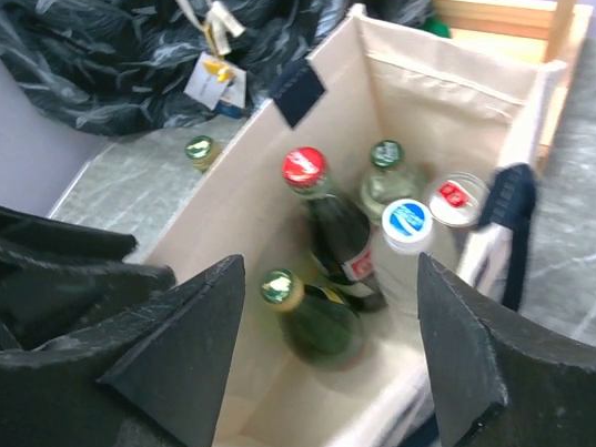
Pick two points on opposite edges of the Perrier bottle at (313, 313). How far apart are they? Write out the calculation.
Physical span ≈ 5.4 cm
Opposite edges: (286, 340), (334, 293)
Span in the image = √((334 − 286)² + (340 − 293)²) = 67 px
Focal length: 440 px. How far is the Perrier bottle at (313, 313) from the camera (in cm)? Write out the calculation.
Distance = focal length × physical span / span in the image = 440 × 5.4 / 67 = 35.5 cm
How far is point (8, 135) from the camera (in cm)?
59.3
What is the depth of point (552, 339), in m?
0.079
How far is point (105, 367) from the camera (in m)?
0.065
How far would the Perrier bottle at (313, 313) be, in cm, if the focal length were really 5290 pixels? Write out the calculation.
Distance = focal length × physical span / span in the image = 5290 × 5.4 / 67 = 426.4 cm
